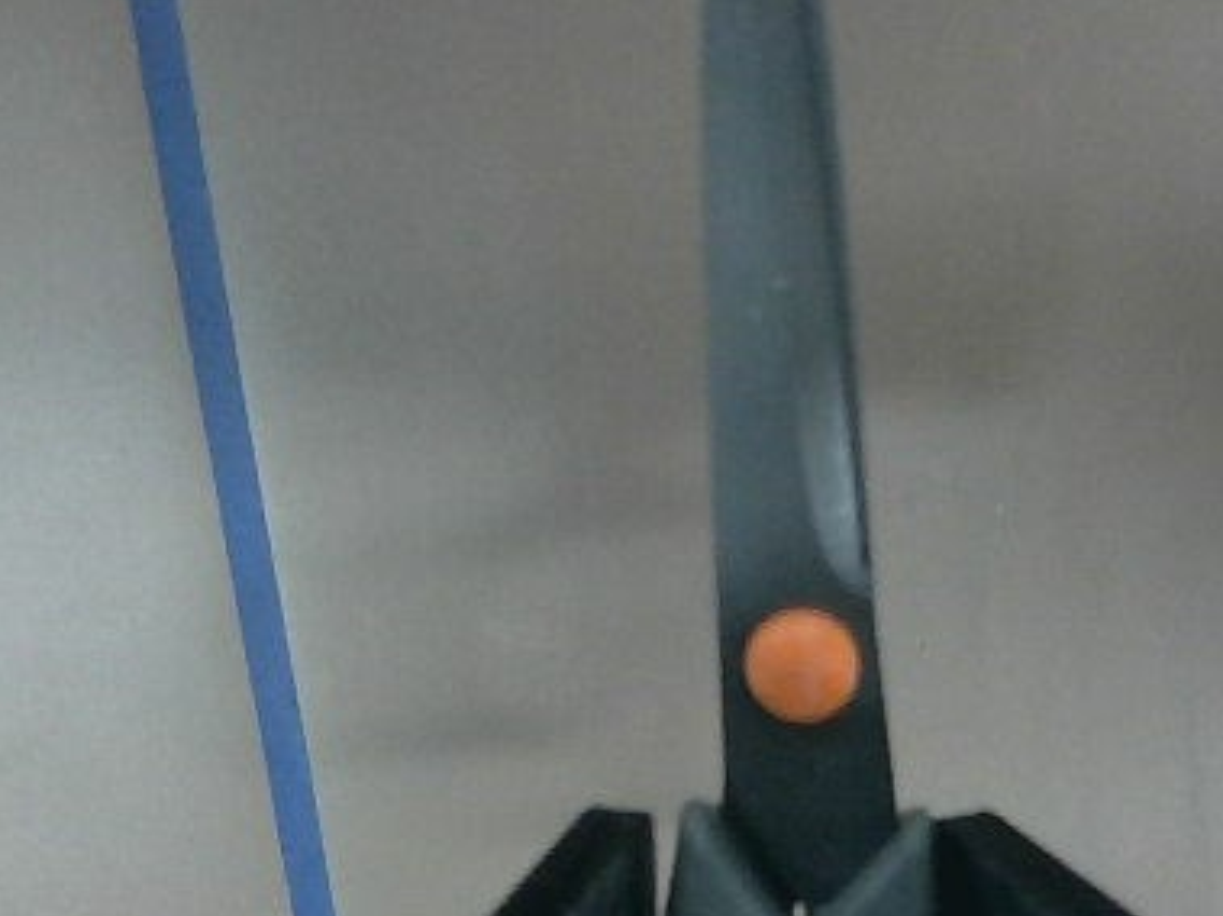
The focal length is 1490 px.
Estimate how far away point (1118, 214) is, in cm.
28.3
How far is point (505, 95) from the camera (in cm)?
29.4
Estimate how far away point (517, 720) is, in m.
0.313
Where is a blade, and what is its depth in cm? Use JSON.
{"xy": [805, 785], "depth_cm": 13.8}
